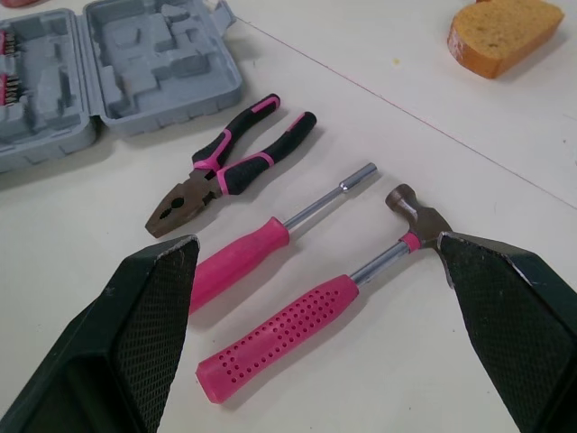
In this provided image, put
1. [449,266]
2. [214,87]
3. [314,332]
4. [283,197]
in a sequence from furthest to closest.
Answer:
1. [214,87]
2. [283,197]
3. [314,332]
4. [449,266]

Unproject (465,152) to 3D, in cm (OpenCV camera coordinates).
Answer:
(14.4, -5.2, 28.6)

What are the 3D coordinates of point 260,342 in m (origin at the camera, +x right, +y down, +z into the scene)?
(-0.017, 0.071, 0.197)

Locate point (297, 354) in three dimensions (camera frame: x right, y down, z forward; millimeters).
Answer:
(4, 81, 206)

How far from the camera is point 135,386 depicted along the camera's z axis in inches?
2.42

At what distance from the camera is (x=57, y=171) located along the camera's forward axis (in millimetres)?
274

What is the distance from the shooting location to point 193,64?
330 millimetres

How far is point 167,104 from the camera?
1.029 feet

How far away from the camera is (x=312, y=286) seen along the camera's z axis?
227 mm

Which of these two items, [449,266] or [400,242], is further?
[400,242]

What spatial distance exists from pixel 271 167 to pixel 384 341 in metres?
0.150

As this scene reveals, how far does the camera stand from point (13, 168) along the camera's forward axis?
0.269 metres

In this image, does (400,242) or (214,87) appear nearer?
(400,242)

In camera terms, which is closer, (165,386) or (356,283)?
(165,386)

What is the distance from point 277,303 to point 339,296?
40 mm

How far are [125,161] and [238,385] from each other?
0.194 m

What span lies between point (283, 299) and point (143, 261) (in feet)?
0.518

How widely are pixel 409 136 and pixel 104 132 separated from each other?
25.9 centimetres

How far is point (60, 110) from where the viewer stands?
11.57 inches

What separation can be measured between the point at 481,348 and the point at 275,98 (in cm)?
26.4

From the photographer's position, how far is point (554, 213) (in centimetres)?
25.5

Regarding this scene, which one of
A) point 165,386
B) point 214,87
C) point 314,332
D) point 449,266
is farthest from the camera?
point 214,87

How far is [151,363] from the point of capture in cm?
6.7
